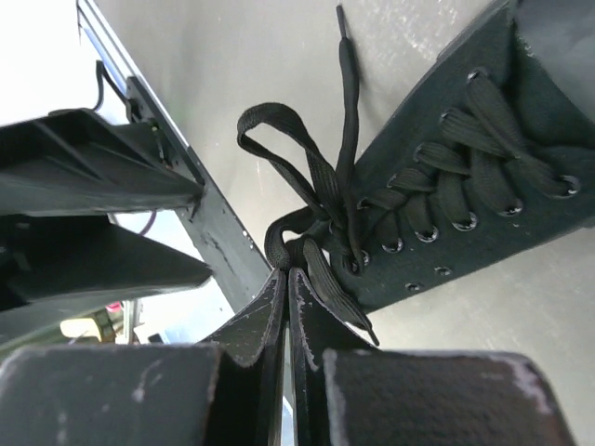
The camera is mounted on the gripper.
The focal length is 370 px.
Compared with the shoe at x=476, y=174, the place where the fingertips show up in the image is lower.
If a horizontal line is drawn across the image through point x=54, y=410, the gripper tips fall above it.
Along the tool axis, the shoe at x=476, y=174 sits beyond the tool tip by 0.015 metres.
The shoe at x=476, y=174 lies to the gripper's right.
